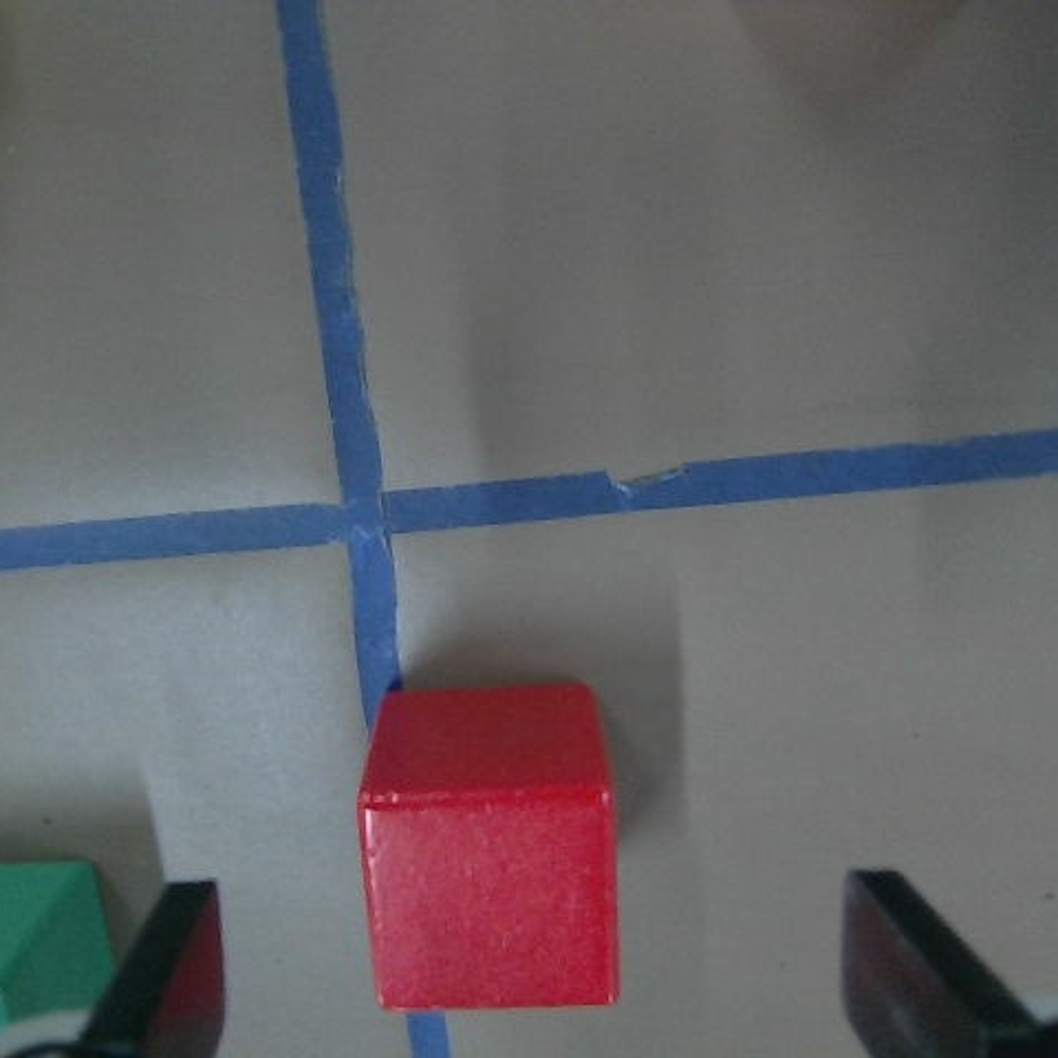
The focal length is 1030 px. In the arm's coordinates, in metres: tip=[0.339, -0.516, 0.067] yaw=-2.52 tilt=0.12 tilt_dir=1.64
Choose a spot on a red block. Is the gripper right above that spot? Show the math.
Red block: at (486, 821)
Spot straight below the gripper: (523, 797)
Error right in the image ~ -0.007 m
Error up in the image ~ -0.005 m
Image right, in the arm's axes = (cos(yaw), sin(yaw)) = (cos(-2.52), sin(-2.52)) = (-0.813, -0.582)
Image up, in the arm's axes = (-sin(yaw), cos(yaw)) = (0.582, -0.813)
Move = error right * image right + error up * image up = -0.007 * (-0.813, -0.582) + (-0.005) * (0.582, -0.813) = (0.003, 0.008) m
Target = tip + move = (0.339, -0.516) + (0.003, 0.008) = (0.342, -0.508) m
Distance to move = sqrt(0.003**2 + 0.008**2) = 0.009 m
Lined up (within 0.02 m)? 0.009 < 0.02, so yes
